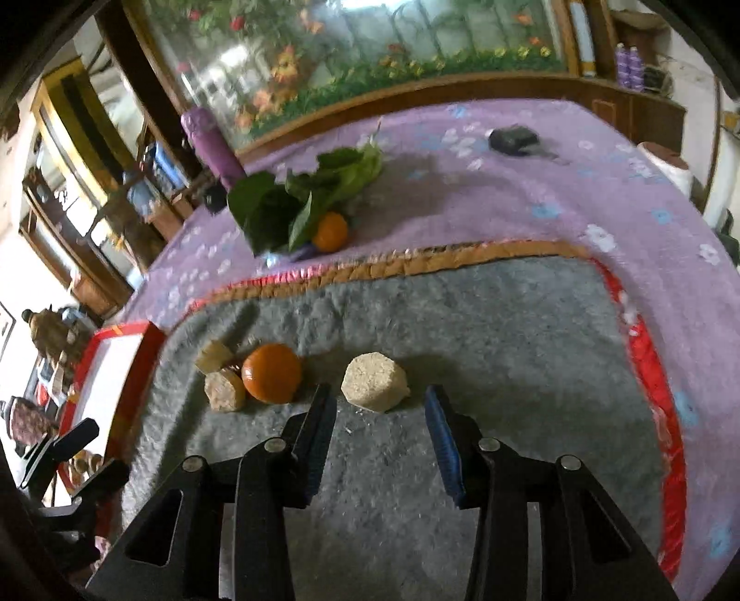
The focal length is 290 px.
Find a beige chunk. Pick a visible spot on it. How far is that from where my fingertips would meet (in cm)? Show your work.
Where the fingertips would meet: pixel (380, 396), depth: about 12.9 cm
Beige chunk: pixel (374, 382), depth: about 13.0 cm
Ahead = object depth - fingertip depth = 13.0 - 12.9 = 0.1 cm
Right of the fingertips: about -0.2 cm
Down from the fingertips: about -0.7 cm
Straight-line distance = sqrt(ahead^2 + right^2 + down^2) = sqrt(0.1^2 + (-0.2)^2 + (-0.7)^2) = 0.7 cm
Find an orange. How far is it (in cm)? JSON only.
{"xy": [272, 372], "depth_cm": 14.2}
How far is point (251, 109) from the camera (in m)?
0.992
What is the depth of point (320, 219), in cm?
21.8
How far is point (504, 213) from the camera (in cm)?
19.9
